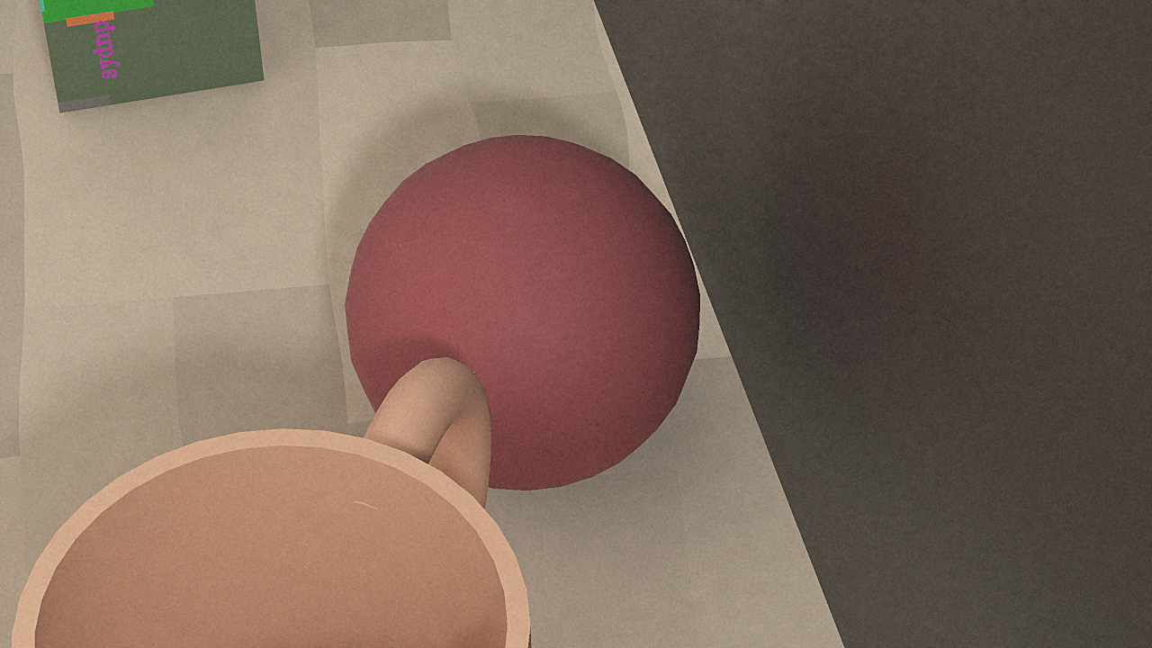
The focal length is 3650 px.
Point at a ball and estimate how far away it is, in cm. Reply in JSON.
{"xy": [532, 301], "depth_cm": 55.5}
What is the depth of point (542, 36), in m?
0.664
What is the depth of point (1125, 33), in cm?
37.7
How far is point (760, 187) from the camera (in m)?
0.564
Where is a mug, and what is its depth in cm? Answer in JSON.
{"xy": [295, 540], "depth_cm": 51.9}
